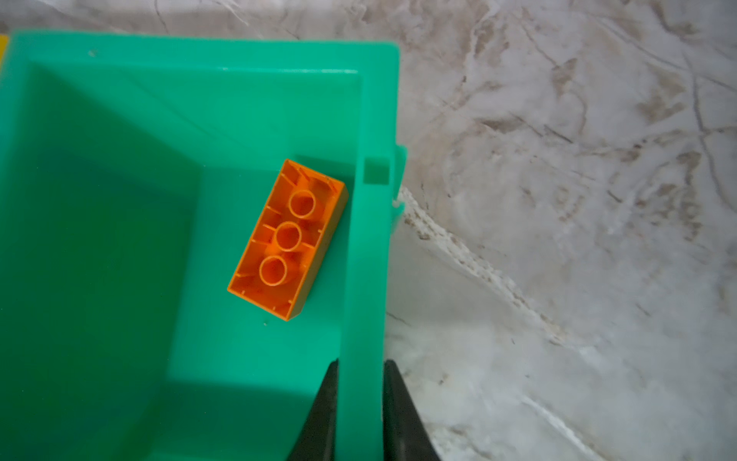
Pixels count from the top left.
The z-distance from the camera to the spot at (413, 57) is 0.152 m.
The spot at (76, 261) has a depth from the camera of 0.095 m.
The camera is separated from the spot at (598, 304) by 0.130 m.
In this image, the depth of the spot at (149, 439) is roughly 0.127 m.
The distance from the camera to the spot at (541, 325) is 0.132 m.
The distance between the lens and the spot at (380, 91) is 0.073 m.
